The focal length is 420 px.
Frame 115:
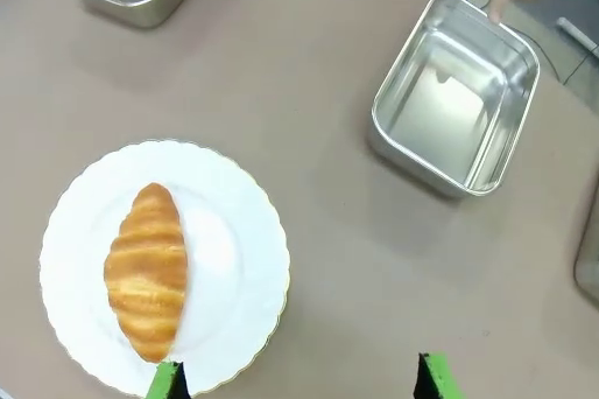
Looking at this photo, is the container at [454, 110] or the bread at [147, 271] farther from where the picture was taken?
the container
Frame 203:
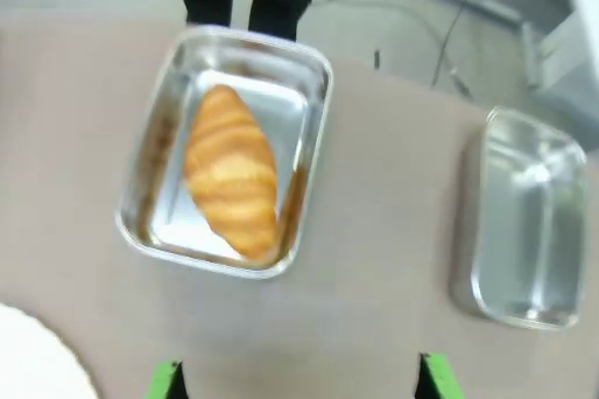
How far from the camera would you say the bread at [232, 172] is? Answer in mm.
around 293 mm
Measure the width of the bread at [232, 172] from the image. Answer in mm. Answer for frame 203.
around 69 mm
